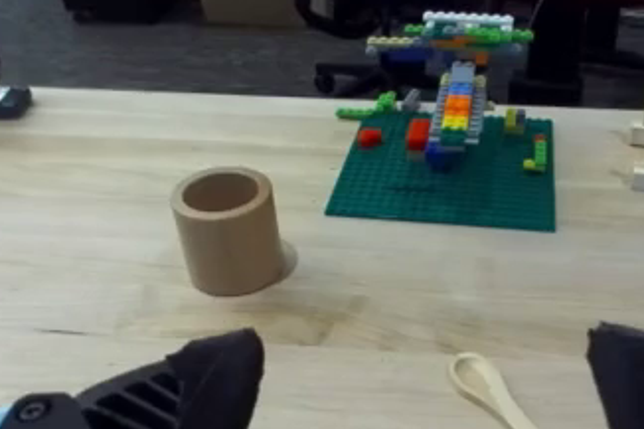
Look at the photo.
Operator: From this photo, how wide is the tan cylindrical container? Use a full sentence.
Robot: In reality, the tan cylindrical container is 0.055 m wide.
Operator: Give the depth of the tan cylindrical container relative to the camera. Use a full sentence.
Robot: The distance from the camera to the tan cylindrical container is 0.445 m.
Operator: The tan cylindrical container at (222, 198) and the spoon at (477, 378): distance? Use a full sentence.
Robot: distance from the tan cylindrical container at (222, 198) to the spoon at (477, 378) is roughly 0.194 m
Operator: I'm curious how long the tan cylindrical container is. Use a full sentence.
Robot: The maximum extent of the tan cylindrical container is roughly 0.077 m.
